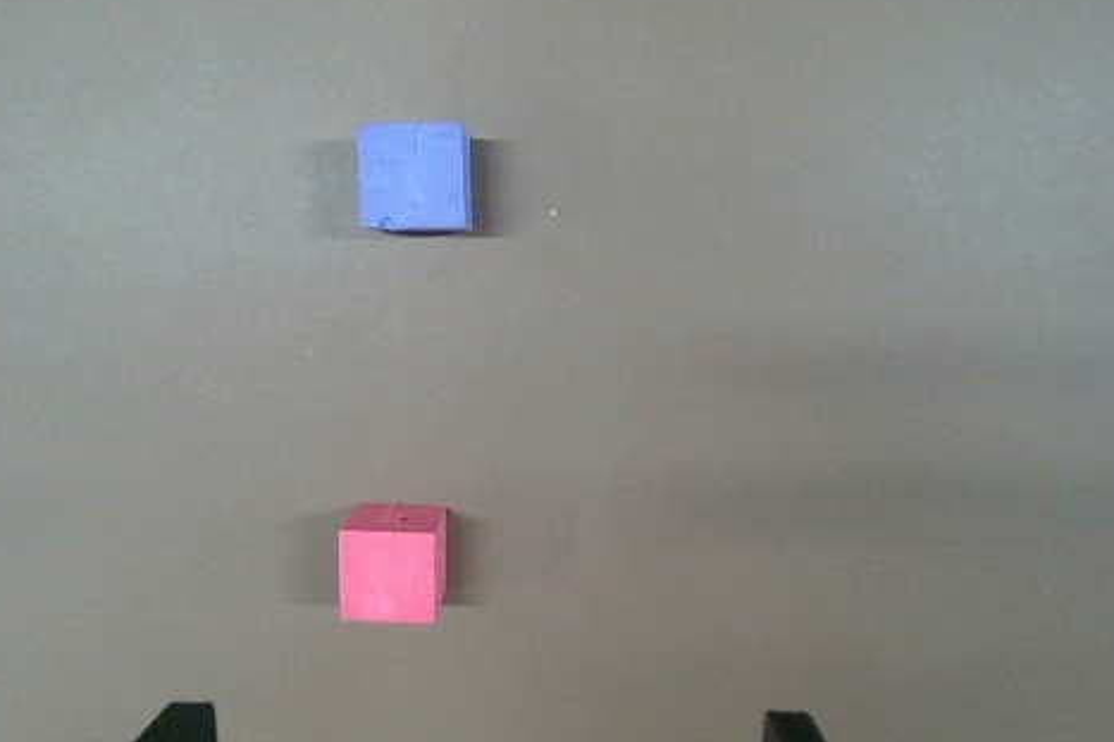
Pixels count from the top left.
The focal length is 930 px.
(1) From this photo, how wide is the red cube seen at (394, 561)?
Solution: 6.8 centimeters
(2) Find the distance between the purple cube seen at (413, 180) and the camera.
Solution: 53.4 centimeters
